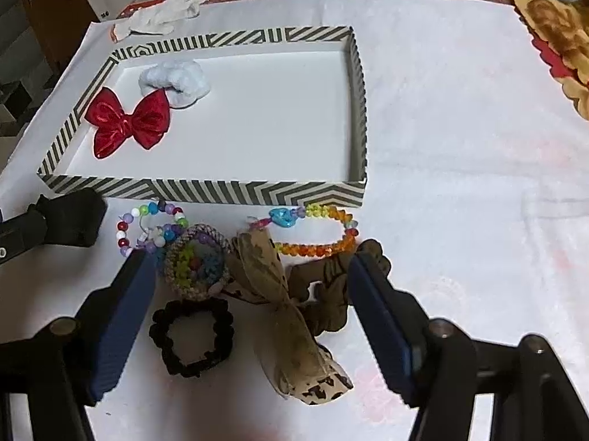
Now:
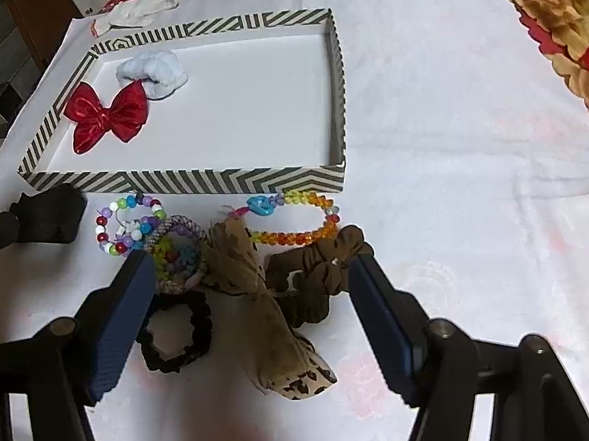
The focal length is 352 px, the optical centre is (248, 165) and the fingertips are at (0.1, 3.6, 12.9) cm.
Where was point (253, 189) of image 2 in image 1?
[276, 201]
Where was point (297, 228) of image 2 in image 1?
[317, 240]
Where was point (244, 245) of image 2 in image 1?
[269, 255]
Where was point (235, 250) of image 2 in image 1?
[260, 260]
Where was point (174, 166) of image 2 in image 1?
[199, 176]
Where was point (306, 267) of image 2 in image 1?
[326, 279]
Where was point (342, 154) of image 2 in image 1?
[363, 170]
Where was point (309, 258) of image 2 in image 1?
[329, 270]
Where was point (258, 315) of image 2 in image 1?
[282, 324]
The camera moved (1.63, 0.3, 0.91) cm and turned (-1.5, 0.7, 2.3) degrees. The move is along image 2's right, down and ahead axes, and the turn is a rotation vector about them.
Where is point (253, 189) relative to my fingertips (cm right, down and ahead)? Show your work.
In image 1: (276, 201)
Lens distortion: small
With the camera's turn undone = (276, 201) rotated by (1.5, -0.7, -2.3) degrees = (273, 191)
Disparity in x = 273 - 253 = 20 px
Pixels from centre = 273 - 248 = 25 px
Depth = (focal length * move right - pixels from centre * move ahead) / disparity = (352 * 1.63 - 25 * 0.91) / 20 = (573.76 - 22.75) / 20 = 551.01 / 20 = 27.6 cm
Right of the camera = (x - centre x) * depth / focal length = (253 - 248) * 27.6 / 352 = 0.4 cm
Down from the camera = (y - centre y) * depth / focal length = (189 - 165) * 27.6 / 352 = 1.9 cm
From the fingertips = (right, down, depth) - fingertips = (0.4, 1.9, 27.6) - (0.1, 3.6, 12.9) = (0.3, -1.7, 14.7) cm
Is that point where the fingertips would close? no
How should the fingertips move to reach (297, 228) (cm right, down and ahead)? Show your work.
In image 1: (317, 240)
Lens distortion: too large to triangulate
Depth: about 25.8 cm
Right of the camera = (x - centre x) * depth / focal length = (297 - 248) * 25.8 / 352 = 3.6 cm
Down from the camera = (y - centre y) * depth / focal length = (228 - 165) * 25.8 / 352 = 4.6 cm
From the fingertips = (right, down, depth) - fingertips = (3.6, 4.6, 25.8) - (0.1, 3.6, 12.9) = (3.5, 1.0, 12.9) cm
Is that point where the fingertips would close? no
